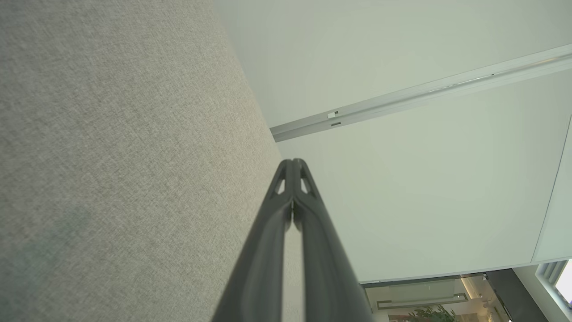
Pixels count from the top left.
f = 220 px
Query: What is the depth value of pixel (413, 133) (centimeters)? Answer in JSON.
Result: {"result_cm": 70.8}
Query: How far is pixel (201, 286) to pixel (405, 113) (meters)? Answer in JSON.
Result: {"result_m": 0.711}
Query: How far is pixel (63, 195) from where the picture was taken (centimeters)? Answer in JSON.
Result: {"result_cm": 11.5}
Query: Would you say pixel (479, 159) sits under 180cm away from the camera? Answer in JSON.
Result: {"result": true}
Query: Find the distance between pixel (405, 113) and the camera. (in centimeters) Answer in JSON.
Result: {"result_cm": 68.0}
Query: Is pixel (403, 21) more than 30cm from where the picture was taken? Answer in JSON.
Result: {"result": true}
